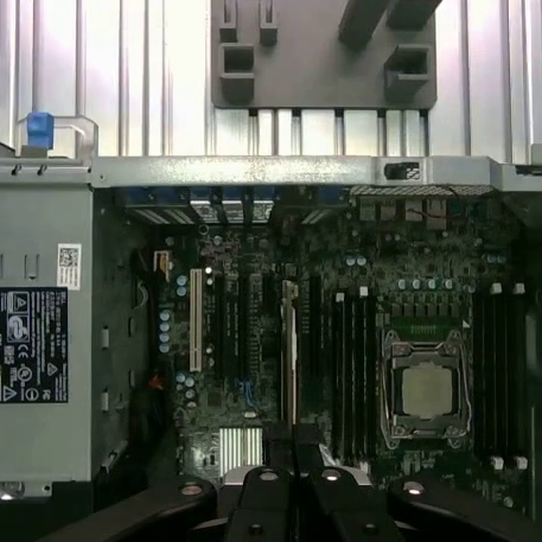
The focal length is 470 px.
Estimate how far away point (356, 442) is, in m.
0.402
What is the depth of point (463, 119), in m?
0.437
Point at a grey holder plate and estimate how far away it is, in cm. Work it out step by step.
Pixel: (279, 52)
Opposite edges: (211, 40), (434, 40)
Apparent span = 434 - 211 = 223 px
True span: about 20.7 cm
Distance = focal length * true span / apparent span = 470 * 20.7 / 223 = 43.6 cm
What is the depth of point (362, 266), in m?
0.410
